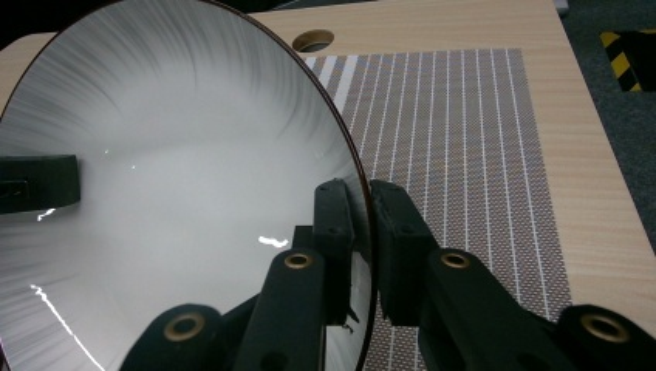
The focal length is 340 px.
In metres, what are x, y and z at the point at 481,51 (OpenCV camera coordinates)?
(0.147, -0.127, 0.318)

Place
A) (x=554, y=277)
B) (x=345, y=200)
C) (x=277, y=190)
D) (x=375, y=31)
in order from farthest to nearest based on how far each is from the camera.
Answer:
(x=375, y=31) → (x=554, y=277) → (x=277, y=190) → (x=345, y=200)

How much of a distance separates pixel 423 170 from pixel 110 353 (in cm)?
20.9

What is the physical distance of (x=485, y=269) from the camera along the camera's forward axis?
0.214ft

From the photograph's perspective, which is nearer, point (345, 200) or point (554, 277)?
point (345, 200)

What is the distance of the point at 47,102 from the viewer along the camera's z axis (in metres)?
0.14

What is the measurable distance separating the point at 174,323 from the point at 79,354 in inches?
5.14

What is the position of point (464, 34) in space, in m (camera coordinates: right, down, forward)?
(0.140, -0.153, 0.340)

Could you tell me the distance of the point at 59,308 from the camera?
0.15m

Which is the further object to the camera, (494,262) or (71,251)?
(494,262)

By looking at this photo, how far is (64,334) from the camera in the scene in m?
0.15

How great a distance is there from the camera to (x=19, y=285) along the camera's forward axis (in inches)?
5.88

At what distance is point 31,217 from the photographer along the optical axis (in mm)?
159

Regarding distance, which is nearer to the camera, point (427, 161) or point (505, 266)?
point (505, 266)

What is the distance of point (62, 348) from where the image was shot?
0.14 m

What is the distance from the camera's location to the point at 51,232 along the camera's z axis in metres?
0.16

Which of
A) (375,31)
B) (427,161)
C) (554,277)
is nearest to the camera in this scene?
(554,277)

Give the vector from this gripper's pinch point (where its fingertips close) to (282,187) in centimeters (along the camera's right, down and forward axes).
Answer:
(-2.6, -0.6, 1.3)

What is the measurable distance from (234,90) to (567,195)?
0.21 m

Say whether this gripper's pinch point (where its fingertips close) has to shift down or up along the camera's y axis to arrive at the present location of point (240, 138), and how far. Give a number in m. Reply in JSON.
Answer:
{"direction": "up", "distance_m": 0.025}

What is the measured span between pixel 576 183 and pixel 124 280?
0.27 m

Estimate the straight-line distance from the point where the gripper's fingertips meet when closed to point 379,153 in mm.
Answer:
156

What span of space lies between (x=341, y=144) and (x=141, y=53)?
90 millimetres

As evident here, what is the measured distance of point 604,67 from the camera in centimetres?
122.9

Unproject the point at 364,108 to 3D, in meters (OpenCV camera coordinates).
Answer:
(0.033, -0.067, 0.297)

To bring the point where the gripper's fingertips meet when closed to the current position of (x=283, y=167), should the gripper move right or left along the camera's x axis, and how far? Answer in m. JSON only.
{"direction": "left", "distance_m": 0.025}

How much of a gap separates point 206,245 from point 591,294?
0.20 m
